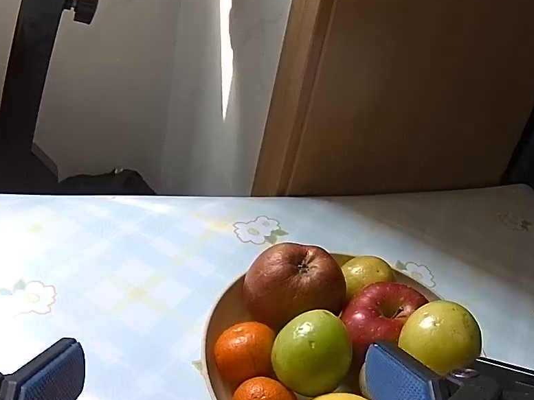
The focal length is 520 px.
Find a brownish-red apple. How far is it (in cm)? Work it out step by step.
Position in the image: (293, 285)
Opposite edges: (244, 297), (341, 268)
Apparent size = √((341 − 244)² + (297 − 268)²) = 101 px
Actual size ≈ 6.2 cm
Distance = focal length × actual size ÷ apparent size = 520 × 6.2 ÷ 101 = 31.9 cm
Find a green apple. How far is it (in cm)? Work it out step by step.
Position in the image: (312, 351)
Opposite edges: (272, 367), (351, 341)
Apparent size = √((351 − 272)² + (367 − 341)²) = 83 px
Actual size ≈ 4.3 cm
Distance = focal length × actual size ÷ apparent size = 520 × 4.3 ÷ 83 = 26.9 cm
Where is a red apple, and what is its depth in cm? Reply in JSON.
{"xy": [384, 309], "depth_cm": 28.8}
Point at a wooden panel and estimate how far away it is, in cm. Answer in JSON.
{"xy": [453, 1], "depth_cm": 41.3}
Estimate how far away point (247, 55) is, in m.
0.602
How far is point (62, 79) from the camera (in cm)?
99.2
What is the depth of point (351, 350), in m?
0.266
